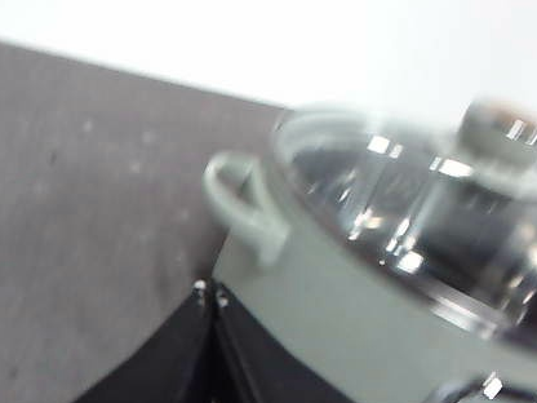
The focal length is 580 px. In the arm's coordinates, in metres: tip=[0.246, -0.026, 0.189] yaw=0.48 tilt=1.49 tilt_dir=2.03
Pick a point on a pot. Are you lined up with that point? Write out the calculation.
Pot: at (356, 313)
Where the gripper would land, going straight down: below the picture
Offset right in the picture ≈ 0.087 m
Offset up in the picture ≈ 0.106 m
Picture right, in the arm's axes = (cos(yaw), sin(yaw)) = (cos(0.48), sin(0.48)) = (0.887, 0.462)
Picture up, in the arm's axes = (-sin(yaw), cos(yaw)) = (-0.462, 0.887)
Move = offset right * picture right + offset up * picture up = 0.087 * (0.887, 0.462) + 0.106 * (-0.462, 0.887) = (0.028, 0.134) m
Target = tip + move = (0.246, -0.026) + (0.028, 0.134) = (0.274, 0.108) m
Length of the move = sqrt(0.028^2 + 0.134^2) = 0.137 m
Lined up (within 0.02 m)? 0.137 >= 0.02, so no
